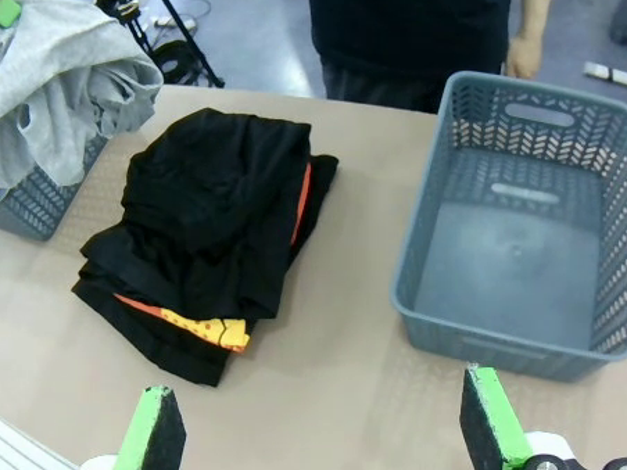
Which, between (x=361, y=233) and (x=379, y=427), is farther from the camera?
(x=361, y=233)

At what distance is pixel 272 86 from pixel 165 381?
5.536ft

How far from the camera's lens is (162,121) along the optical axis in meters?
0.786

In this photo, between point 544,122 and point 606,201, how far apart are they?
124 millimetres

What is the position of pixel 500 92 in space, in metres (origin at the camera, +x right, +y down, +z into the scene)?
(0.214, -0.168, 0.543)

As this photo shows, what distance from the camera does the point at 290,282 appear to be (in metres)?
0.596

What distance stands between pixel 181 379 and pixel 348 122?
0.411m

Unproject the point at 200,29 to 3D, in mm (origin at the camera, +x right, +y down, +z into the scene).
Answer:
(-581, -1044, 2388)

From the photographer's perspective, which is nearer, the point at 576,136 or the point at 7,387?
the point at 576,136

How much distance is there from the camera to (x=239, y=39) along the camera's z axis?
227.8 cm

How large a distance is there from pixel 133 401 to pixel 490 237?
1.537 ft

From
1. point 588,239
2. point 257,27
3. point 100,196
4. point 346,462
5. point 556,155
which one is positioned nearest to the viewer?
point 346,462

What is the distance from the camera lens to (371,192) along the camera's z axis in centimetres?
63.7

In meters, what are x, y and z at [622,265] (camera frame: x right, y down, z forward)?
(0.306, 0.027, 0.436)

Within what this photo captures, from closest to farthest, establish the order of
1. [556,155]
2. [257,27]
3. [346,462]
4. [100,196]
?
[346,462]
[556,155]
[100,196]
[257,27]

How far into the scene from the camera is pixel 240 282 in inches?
19.94

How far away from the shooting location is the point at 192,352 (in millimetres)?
540

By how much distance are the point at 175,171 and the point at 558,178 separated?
18.63 inches

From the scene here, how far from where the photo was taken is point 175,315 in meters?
0.513

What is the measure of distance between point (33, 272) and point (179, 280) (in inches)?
13.31

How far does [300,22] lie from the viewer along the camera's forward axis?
2.258 meters

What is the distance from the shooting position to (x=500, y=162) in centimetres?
61.9

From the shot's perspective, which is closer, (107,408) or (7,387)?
(107,408)
